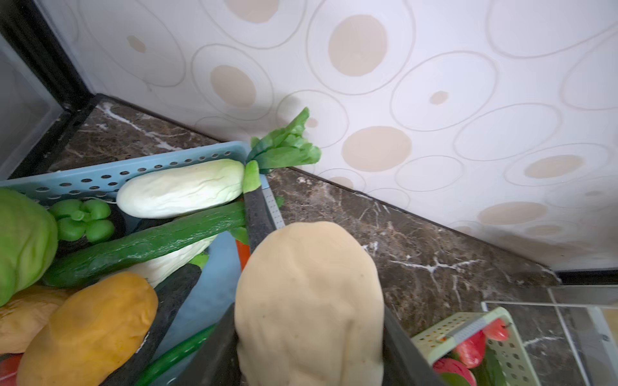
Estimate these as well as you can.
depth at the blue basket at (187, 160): 244 mm
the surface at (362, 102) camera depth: 271 mm
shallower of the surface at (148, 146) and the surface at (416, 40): the surface at (416, 40)
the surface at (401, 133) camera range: 305 mm
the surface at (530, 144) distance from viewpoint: 284 mm
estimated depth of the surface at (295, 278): 77 mm
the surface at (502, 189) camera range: 376 mm
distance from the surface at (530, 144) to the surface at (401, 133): 164 mm
